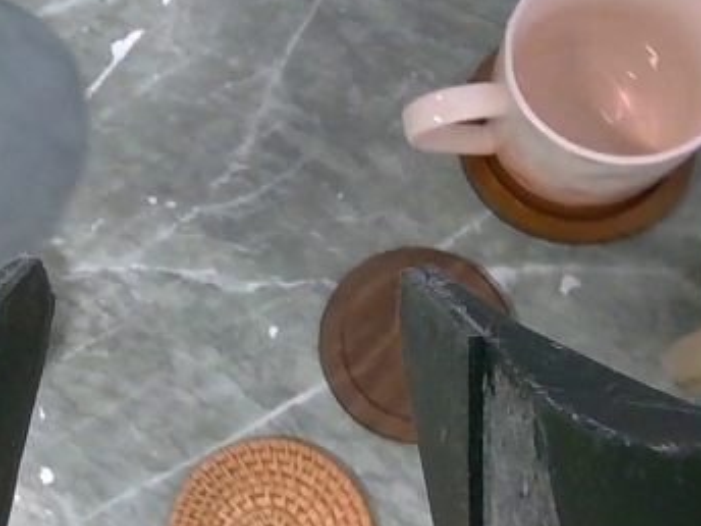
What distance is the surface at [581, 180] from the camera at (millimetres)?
~333 mm
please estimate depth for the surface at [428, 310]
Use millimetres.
~127 mm
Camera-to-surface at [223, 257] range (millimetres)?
~402 mm
